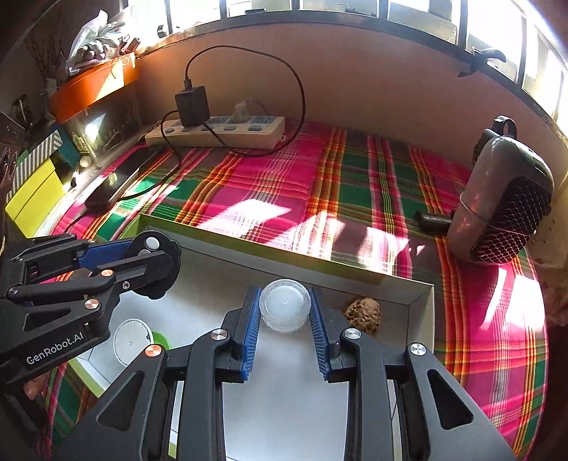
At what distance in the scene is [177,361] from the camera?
65 mm

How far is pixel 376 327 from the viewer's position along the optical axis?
116 mm

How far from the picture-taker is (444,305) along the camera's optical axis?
14.3 centimetres

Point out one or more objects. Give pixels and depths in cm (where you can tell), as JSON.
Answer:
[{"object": "worktop", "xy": [355, 184], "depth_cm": 24.1}, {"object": "brown walnut", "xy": [364, 315], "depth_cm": 11.6}, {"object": "shallow white tray", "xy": [422, 301], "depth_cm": 12.4}, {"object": "power strip", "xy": [227, 133], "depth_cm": 28.5}, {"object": "clear round container", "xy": [284, 305]}, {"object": "grey fan", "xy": [504, 220]}]

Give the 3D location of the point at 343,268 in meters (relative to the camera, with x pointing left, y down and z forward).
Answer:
(-0.038, 0.019, 0.133)

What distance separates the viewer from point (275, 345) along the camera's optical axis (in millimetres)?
133

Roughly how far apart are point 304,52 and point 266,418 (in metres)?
0.45

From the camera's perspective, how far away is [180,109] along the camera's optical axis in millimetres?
287

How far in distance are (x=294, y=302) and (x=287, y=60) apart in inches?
14.69

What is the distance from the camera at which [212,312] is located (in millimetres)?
147

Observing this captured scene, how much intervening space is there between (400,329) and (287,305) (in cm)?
9.3

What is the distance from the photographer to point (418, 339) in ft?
0.37

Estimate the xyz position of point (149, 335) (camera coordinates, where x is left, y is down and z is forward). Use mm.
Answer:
(80, 59, 105)

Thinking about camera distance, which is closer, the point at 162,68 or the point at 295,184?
the point at 295,184

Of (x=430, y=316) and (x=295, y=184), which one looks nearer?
(x=430, y=316)

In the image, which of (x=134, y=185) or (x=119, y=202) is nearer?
(x=119, y=202)

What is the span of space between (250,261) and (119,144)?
18.99 inches

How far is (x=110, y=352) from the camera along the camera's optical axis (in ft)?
0.39
